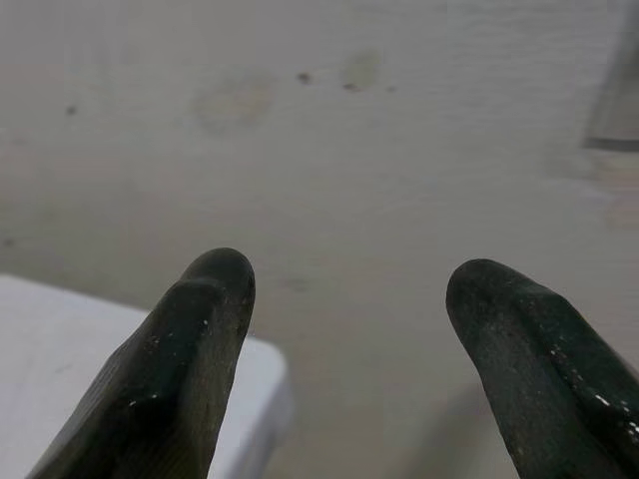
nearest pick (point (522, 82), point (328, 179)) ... point (522, 82)
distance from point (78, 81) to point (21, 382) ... 25.9cm
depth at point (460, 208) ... 29.9cm
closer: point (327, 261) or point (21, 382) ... point (21, 382)
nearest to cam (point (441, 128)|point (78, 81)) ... point (441, 128)
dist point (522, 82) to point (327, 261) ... 20.3cm
